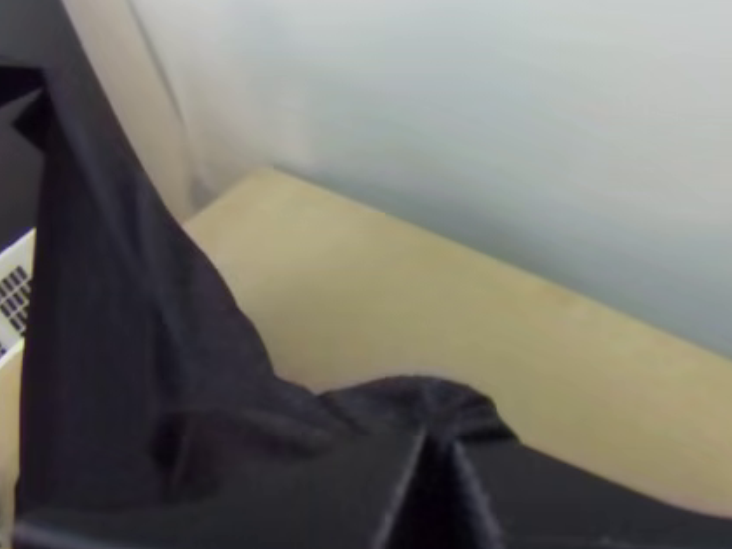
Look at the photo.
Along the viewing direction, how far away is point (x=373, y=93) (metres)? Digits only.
0.716
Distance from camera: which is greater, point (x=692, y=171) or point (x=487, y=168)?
point (x=487, y=168)
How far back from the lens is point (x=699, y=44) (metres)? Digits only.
0.375
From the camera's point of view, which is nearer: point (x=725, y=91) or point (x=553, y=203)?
point (x=725, y=91)
